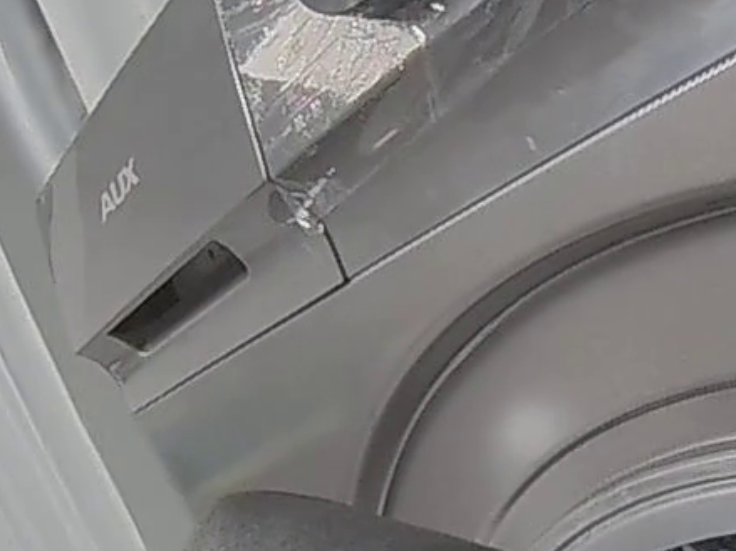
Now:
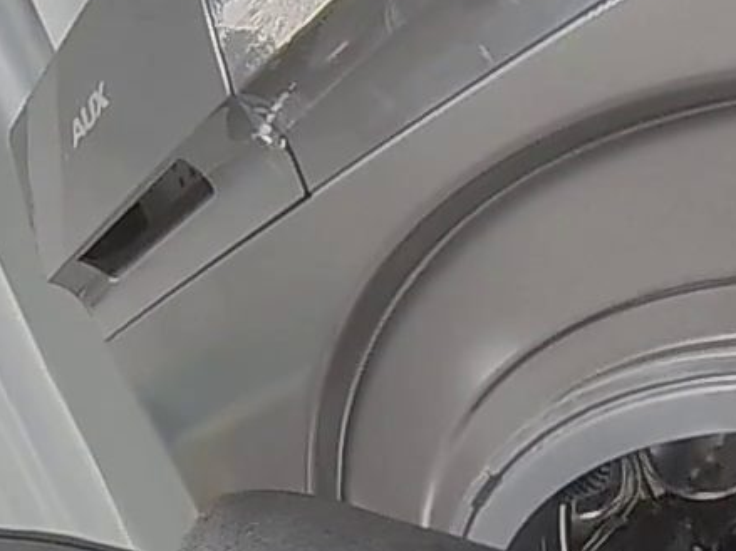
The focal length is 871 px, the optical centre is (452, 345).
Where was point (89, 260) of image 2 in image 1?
[119, 334]
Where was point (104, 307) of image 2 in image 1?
[135, 381]
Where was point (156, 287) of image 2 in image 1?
[188, 363]
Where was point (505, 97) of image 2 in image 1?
[553, 191]
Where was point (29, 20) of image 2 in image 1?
[60, 82]
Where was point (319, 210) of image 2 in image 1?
[359, 296]
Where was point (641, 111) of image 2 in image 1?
[694, 207]
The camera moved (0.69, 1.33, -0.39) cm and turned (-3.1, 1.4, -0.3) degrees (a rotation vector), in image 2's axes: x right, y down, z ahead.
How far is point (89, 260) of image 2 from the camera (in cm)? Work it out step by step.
Same point in image 1: (119, 334)
Lens distortion: too large to triangulate
Estimated depth: about 39.2 cm
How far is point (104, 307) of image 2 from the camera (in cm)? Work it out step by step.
Same point in image 1: (135, 381)
Lens distortion: too large to triangulate
Estimated depth: about 41.9 cm
